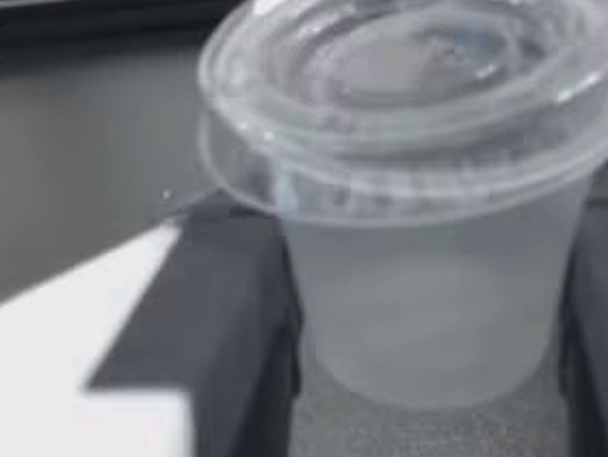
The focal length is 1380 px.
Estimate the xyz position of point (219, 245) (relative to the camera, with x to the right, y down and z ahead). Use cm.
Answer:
(-0.6, 0.1, 9.9)

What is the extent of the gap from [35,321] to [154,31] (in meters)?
0.54

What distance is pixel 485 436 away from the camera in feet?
1.19

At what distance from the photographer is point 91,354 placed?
0.08 m

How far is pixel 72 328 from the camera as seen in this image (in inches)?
3.26

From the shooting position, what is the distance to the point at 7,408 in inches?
2.87

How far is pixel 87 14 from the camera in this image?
61.4 centimetres

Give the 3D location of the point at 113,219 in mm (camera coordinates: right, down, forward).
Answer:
(-66, -3, 488)

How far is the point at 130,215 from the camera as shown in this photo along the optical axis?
489mm

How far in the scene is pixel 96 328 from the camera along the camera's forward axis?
0.08 meters

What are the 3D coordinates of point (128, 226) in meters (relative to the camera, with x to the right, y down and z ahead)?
(-0.060, -0.001, 0.483)

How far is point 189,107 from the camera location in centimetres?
54.7

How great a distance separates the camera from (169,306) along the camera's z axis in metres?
0.09

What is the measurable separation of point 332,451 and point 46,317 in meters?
0.29
